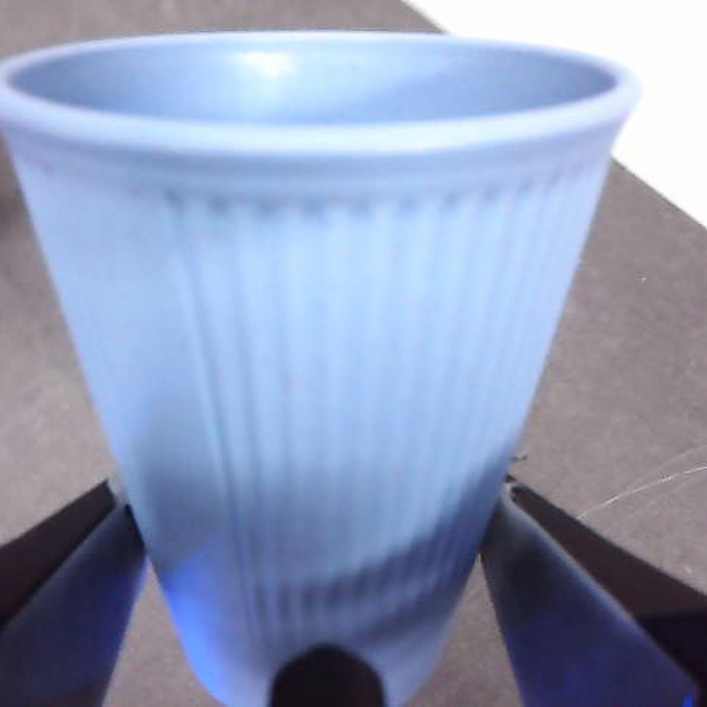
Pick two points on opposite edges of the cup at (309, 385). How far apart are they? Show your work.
Real size ≈ 9.3 cm
Edge pixels: (309, 33), (309, 645)
Size in pixels = 645 - 33 = 612 px
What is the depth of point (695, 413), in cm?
55.9
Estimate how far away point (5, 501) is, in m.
0.350
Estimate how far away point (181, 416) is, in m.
0.072
